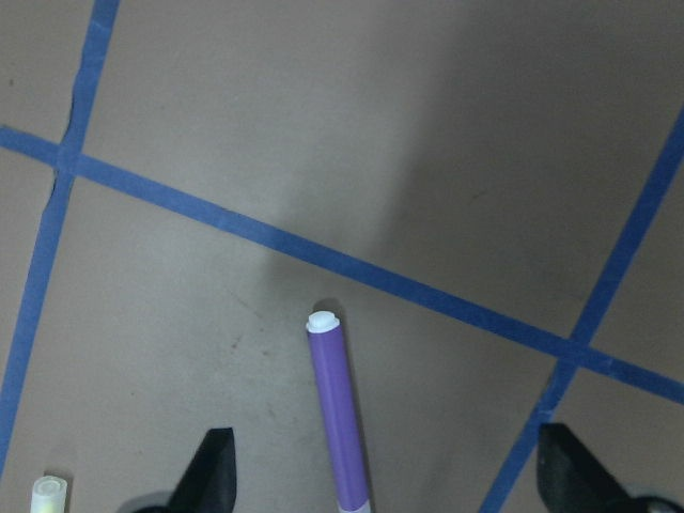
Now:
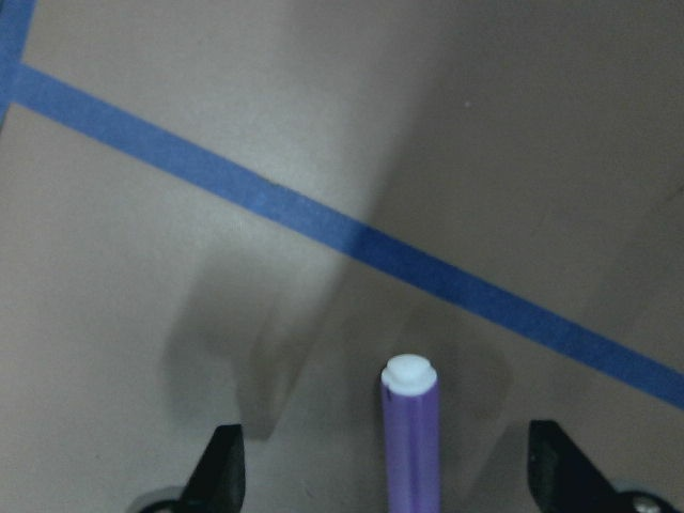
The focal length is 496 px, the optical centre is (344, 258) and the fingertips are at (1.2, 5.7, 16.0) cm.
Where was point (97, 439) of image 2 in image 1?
[132, 381]
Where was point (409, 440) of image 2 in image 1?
[327, 363]
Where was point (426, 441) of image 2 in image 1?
[337, 363]
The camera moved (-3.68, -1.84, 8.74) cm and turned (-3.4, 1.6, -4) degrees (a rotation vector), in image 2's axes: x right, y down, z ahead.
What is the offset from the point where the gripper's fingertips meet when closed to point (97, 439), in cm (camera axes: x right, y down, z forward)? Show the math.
Same point in image 1: (132, 381)
Lens distortion: small
Without the rotation = (132, 381) rotated by (3.4, -1.6, 4) degrees = (111, 336)
Disparity in y = 336 − 439 = -103 px
Pixels from centre = 336 − 258 = 78 px
Depth = (focal length × move down − pixels from centre × move ahead) / disparity = (496 × (-1.84) − 78 × 8.74) / (-103) = (-912.64 − 681.72) / (-103) = -1594.36 / (-103) = 15.5 cm
Right of the camera = (x − centre x) × depth / focal length = (97 − 344) × 15.5 / 496 = -7.7 cm
Down from the camera = (y − centre y) × depth / focal length = (439 − 258) × 15.5 / 496 = 5.7 cm
From the fingertips = (right, down, depth) − fingertips = (-7.7, 5.7, 15.5) − (1.2, 5.7, 16.0) = (-8.9, 0.0, -0.5) cm
Would the fingertips close on that exact spot? no
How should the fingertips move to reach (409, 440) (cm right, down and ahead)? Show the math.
Same point in image 1: (327, 363)
Lens distortion: small
Without the rotation = (327, 363) rotated by (3.4, -1.6, 4) degrees = (307, 331)
Disparity in y = 331 − 440 = -109 px
Pixels from centre = 331 − 258 = 73 px
Depth = (focal length × move down − pixels from centre × move ahead) / disparity = (496 × (-1.84) − 73 × 8.74) / (-109) = (-912.64 − 638.02) / (-109) = -1550.66 / (-109) = 14.2 cm
Right of the camera = (x − centre x) × depth / focal length = (409 − 344) × 14.2 / 496 = 1.9 cm
Down from the camera = (y − centre y) × depth / focal length = (440 − 258) × 14.2 / 496 = 5.2 cm
From the fingertips = (right, down, depth) − fingertips = (1.9, 5.2, 14.2) − (1.2, 5.7, 16.0) = (0.7, -0.5, -1.8) cm
Would the fingertips close on that exact spot? yes
